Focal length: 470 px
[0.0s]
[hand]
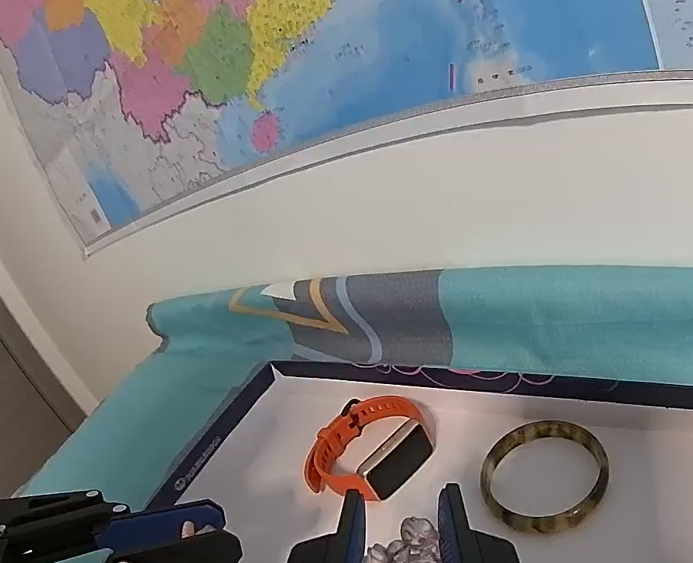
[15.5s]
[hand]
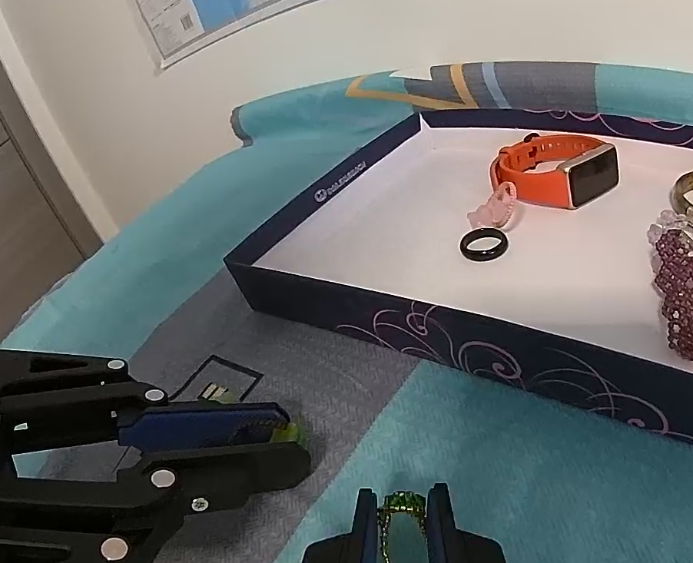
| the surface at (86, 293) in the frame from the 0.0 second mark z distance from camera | 79.9 cm |
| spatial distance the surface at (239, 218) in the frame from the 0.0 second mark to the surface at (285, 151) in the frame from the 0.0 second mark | 10.2 cm |
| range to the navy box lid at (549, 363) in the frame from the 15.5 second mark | 12.6 cm |
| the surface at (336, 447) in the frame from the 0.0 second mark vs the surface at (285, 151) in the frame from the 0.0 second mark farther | The surface at (285, 151) in the frame from the 0.0 second mark |
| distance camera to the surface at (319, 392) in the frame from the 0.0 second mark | 31.6 cm |
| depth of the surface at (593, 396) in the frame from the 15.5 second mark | 12.3 cm |
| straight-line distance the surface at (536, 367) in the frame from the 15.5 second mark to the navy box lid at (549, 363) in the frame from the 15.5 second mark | 0.6 cm |
